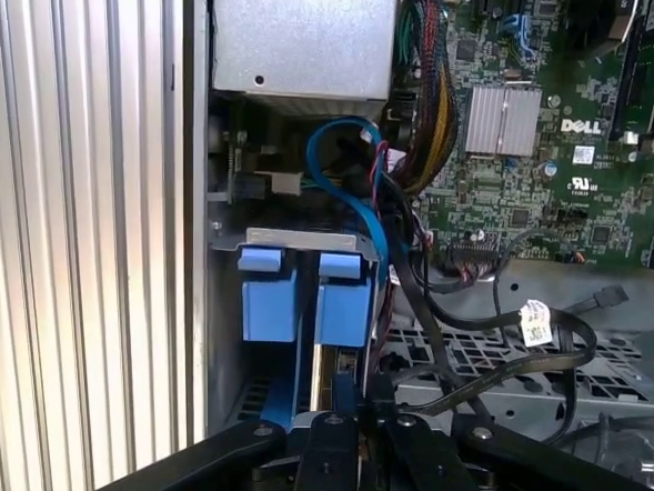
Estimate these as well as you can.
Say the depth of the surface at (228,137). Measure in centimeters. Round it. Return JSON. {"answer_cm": 18}
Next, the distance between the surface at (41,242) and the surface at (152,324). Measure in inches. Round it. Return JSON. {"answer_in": 4}
